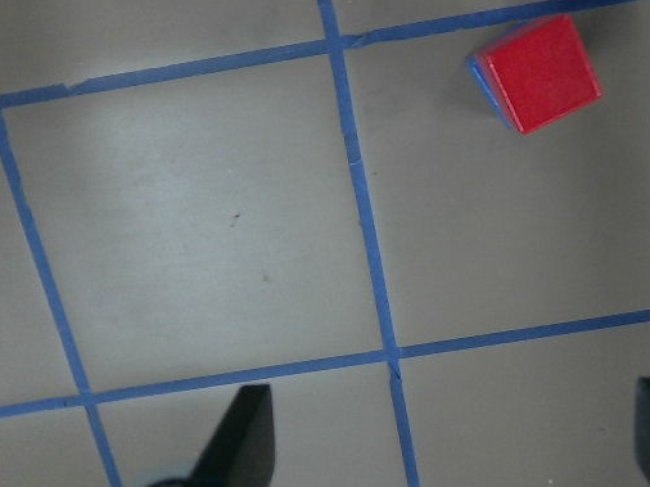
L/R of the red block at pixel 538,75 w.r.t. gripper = right
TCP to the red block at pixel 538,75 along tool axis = 16.8 cm
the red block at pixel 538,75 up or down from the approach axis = up
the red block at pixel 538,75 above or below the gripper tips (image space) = above
